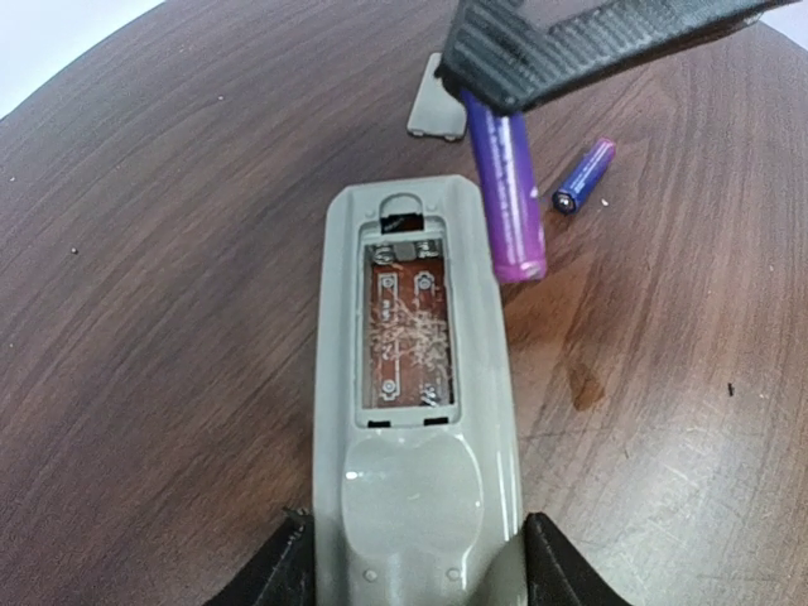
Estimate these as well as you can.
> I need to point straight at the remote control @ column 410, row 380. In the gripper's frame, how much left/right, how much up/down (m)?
It's 0.002 m to the left and 0.030 m up in the gripper's frame.
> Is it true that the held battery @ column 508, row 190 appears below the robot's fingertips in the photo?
No.
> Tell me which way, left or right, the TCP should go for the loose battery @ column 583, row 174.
Going by the photo, right.
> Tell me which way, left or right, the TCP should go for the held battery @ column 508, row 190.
Going by the photo, right.
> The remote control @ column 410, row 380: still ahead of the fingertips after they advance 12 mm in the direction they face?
Yes.
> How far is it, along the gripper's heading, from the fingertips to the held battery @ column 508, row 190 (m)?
0.009 m along the approach axis.
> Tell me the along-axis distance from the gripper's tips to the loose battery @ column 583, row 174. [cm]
Still 9.0 cm.
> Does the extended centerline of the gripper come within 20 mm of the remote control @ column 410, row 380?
No.
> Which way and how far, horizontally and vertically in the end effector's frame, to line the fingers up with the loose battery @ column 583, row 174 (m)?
Aligning the claw with the loose battery @ column 583, row 174 in the end effector's frame takes 0.061 m to the right and 0.075 m up.
